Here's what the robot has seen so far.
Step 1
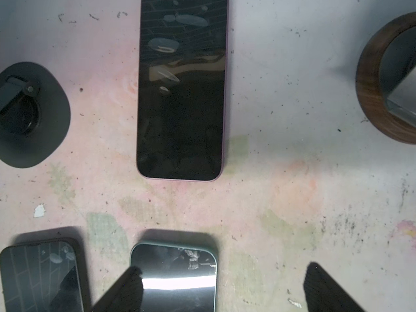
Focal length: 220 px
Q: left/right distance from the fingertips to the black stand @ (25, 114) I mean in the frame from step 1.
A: Left by 16.3 cm.
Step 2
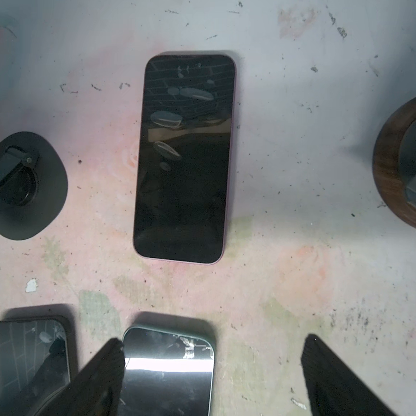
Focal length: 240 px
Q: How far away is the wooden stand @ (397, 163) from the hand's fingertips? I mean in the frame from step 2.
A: ~16.7 cm.
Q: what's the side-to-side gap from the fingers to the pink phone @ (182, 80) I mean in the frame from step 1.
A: Left by 2.7 cm.
